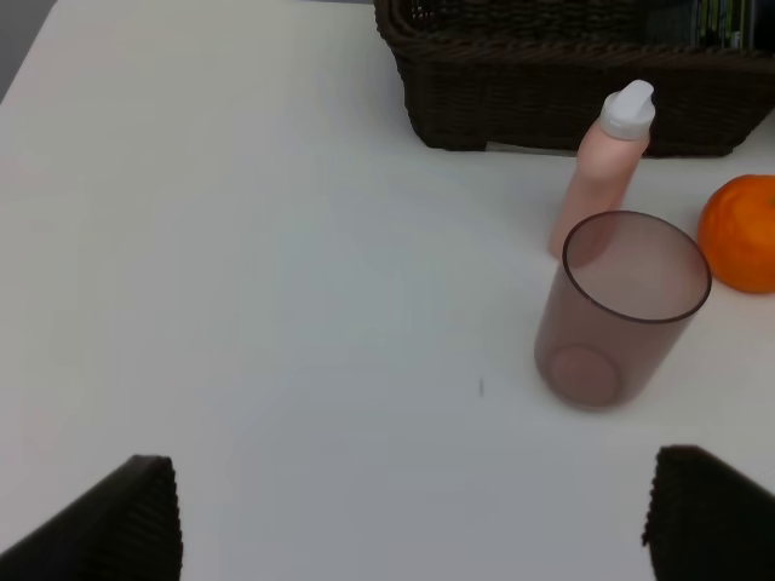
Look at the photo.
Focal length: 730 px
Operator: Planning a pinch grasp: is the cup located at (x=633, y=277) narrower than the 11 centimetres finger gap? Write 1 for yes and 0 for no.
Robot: 1
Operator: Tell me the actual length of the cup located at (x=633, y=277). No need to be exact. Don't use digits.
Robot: eleven centimetres
